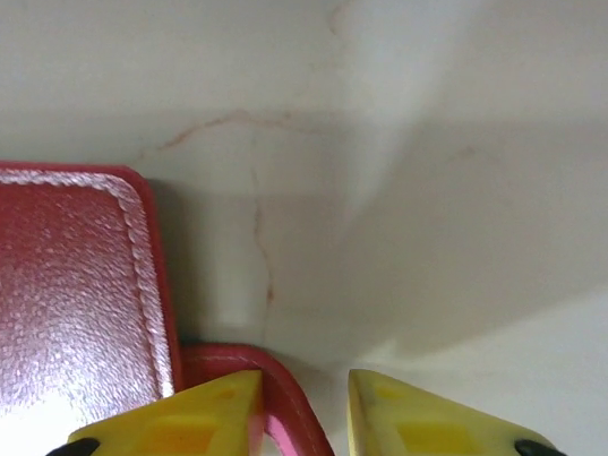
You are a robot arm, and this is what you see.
(1) I need the actual distance from the spot at pixel (220, 168) to the spot at pixel (401, 282), not the on-screen one.
Solution: 3.9cm
(2) Less than 10cm between the lens and the spot at pixel (136, 56)?
Solution: Yes
(3) Report the depth value at the spot at pixel (440, 295).
Solution: 8.5cm
